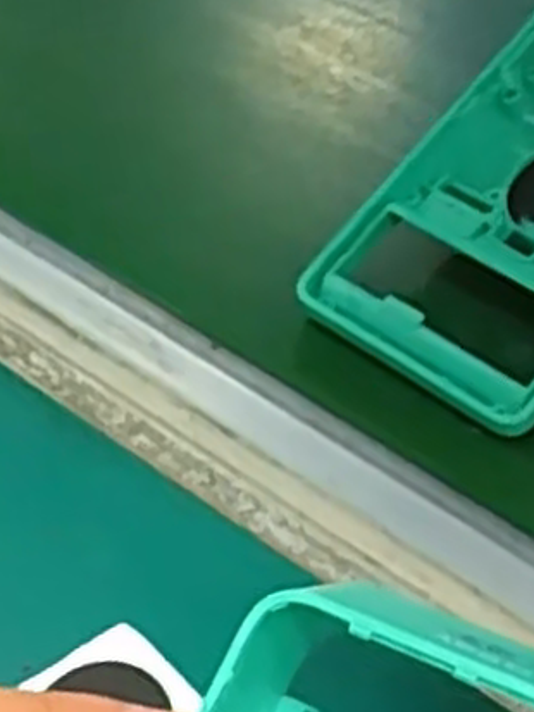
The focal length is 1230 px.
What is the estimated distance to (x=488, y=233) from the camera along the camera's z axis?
1.156 ft

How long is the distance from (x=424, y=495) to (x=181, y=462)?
0.06m

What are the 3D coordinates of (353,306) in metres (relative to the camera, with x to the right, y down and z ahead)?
(0.024, -0.014, 0.347)

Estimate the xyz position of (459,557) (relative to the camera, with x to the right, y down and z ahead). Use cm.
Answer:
(4.6, 4.8, 29.2)

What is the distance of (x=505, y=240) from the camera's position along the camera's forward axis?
0.35 meters

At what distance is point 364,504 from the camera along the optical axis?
0.31 m

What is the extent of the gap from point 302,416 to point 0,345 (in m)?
0.09

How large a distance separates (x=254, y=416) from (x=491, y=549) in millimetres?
73

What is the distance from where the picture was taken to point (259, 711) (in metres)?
0.24

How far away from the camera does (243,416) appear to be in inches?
12.86

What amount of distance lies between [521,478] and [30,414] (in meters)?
0.13

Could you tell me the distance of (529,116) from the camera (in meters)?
0.38

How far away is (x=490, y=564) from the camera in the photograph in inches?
11.47

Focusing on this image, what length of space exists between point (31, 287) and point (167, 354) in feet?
0.16

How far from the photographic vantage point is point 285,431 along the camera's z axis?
1.060 feet

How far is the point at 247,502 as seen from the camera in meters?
0.31

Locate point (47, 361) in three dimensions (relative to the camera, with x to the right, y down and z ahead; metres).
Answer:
(-0.060, 0.002, 0.346)

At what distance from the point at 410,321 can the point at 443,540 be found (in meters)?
0.07
